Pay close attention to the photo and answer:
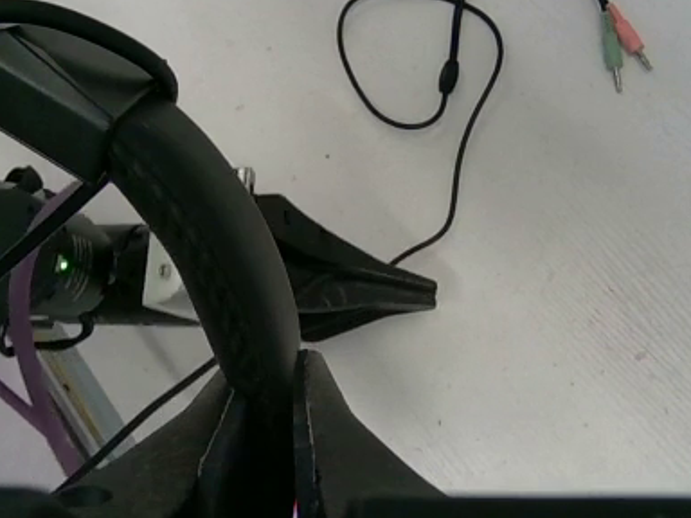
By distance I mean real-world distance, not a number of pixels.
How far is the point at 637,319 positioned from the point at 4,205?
13.19 inches

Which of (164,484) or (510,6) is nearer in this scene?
(164,484)

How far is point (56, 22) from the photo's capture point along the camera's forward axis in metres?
0.098

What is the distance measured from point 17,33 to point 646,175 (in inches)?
15.06

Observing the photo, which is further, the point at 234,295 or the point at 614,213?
the point at 614,213

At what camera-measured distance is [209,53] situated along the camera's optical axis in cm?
50.3

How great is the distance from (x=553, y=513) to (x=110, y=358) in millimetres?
491

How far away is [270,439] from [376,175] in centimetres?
35.3

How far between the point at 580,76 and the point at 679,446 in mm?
219

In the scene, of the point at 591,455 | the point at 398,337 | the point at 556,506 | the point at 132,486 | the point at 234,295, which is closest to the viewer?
the point at 556,506

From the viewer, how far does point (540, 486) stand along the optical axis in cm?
40.0

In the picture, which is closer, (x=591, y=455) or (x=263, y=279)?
(x=263, y=279)

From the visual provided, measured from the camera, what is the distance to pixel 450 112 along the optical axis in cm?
44.8

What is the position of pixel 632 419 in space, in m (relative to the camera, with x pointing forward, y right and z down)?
(0.393, 0.158, 0.089)

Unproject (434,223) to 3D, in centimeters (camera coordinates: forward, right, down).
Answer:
(44.0, 5.4, -2.1)

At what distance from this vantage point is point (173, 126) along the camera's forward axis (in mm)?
103

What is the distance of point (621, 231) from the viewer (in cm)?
40.9

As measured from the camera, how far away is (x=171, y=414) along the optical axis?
1.540 ft

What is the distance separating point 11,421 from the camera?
1.643ft

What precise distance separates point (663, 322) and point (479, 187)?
0.129m

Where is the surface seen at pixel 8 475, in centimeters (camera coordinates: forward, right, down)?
(49.5, -24.7, 15.9)

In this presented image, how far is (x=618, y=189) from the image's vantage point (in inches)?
16.28

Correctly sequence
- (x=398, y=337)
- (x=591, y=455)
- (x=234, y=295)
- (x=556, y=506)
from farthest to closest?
(x=398, y=337)
(x=591, y=455)
(x=234, y=295)
(x=556, y=506)
